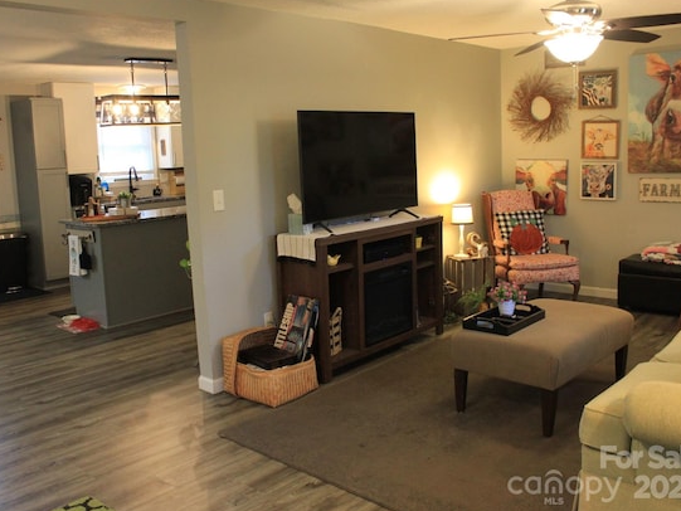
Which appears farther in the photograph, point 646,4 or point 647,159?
point 647,159

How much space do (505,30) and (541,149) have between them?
58.3 inches

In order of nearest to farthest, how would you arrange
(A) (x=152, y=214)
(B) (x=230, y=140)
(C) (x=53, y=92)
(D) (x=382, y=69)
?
(B) (x=230, y=140), (D) (x=382, y=69), (A) (x=152, y=214), (C) (x=53, y=92)

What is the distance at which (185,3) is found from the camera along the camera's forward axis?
3853mm

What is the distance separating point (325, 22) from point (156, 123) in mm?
2233

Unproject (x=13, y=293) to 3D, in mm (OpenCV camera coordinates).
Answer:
(-3628, 425, 7516)

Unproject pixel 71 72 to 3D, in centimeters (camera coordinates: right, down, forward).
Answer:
(-280, -190, 705)

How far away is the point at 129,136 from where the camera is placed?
30.2ft

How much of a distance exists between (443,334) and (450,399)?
1.36 m

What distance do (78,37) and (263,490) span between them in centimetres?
353

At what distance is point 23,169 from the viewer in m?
7.75

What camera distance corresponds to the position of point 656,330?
17.1 ft

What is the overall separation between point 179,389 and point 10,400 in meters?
1.04

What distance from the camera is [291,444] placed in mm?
3451

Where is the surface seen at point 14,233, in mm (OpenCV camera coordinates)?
(-3799, -257, 7895)

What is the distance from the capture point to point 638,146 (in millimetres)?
5999

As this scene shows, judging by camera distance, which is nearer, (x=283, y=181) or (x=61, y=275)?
(x=283, y=181)

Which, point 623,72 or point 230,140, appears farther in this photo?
point 623,72

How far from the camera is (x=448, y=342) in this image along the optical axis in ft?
16.7

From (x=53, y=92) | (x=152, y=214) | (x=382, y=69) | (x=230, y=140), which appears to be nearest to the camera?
(x=230, y=140)

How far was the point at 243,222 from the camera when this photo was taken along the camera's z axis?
14.1ft

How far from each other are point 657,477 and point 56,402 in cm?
339

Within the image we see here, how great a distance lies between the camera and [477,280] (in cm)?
585
